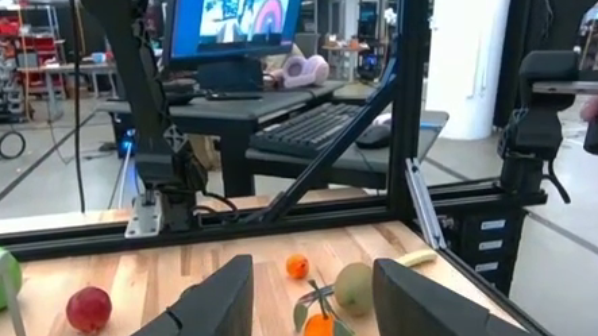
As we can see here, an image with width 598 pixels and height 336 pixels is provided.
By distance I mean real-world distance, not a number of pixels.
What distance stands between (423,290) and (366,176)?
77.2 centimetres

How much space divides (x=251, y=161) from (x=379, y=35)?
4078 millimetres

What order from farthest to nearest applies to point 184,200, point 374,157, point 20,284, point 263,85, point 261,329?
1. point 263,85
2. point 374,157
3. point 184,200
4. point 20,284
5. point 261,329

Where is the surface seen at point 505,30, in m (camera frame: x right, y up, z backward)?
(2.146, 1.429, -4.777)

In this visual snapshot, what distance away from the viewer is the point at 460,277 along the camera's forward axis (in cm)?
56.4

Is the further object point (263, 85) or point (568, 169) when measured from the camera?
point (568, 169)

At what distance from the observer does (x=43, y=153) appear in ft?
13.972

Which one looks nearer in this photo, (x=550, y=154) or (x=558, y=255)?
(x=550, y=154)

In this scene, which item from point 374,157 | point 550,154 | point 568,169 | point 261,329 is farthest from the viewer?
point 568,169

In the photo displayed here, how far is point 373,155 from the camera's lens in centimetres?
89.2

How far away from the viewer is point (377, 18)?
15.214 ft

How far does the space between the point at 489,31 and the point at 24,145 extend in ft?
16.110

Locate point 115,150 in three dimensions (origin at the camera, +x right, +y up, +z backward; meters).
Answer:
(-1.865, 0.177, -4.342)

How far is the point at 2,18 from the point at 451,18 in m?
4.513

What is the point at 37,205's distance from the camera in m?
3.040

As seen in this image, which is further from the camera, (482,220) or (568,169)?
(568,169)

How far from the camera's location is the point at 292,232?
698mm

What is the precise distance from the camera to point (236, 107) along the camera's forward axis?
101.2 cm

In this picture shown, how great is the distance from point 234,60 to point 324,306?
0.858 meters

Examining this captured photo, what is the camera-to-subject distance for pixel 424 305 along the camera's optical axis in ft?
0.255

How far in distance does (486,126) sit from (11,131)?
504.4 centimetres

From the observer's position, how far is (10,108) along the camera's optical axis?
181.50 inches

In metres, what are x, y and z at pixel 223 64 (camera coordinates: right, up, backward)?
(-0.206, 0.279, -1.191)
